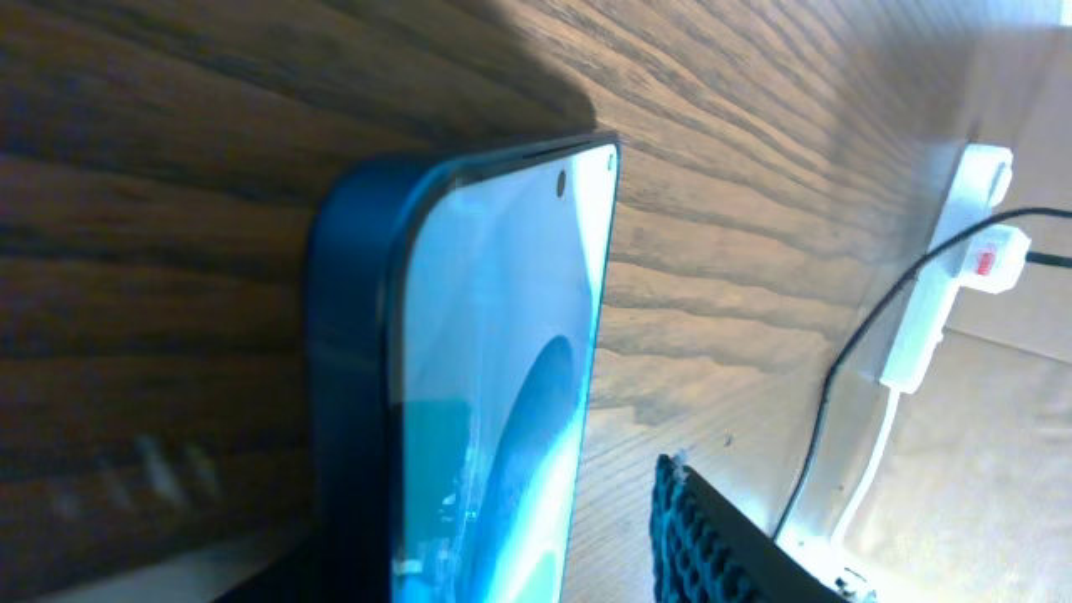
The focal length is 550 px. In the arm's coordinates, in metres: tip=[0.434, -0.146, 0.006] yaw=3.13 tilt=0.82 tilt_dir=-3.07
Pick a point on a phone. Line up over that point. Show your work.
Phone: pixel (459, 243)
Going straight down, the gripper lands at: (513, 480)
Offset right in the image: about -0.013 m
Offset up in the image: about 0.048 m
Image right, in the arm's axes = (cos(yaw), sin(yaw)) = (cos(3.13), sin(3.13)) = (-1.000, 0.012)
Image up, in the arm's axes = (-sin(yaw), cos(yaw)) = (-0.012, -1.000)
Move = offset right * image right + offset up * image up = -0.013 * (-1.000, 0.012) + 0.048 * (-0.012, -1.000) = (0.012, -0.048) m
Goal = tip + move = (0.434, -0.146) + (0.012, -0.048) = (0.446, -0.194) m
Length of the move = sqrt(0.012^2 + (-0.048)^2) = 0.049 m
Lined up to begin with (within 0.02 m)? 0.049 >= 0.02, so no
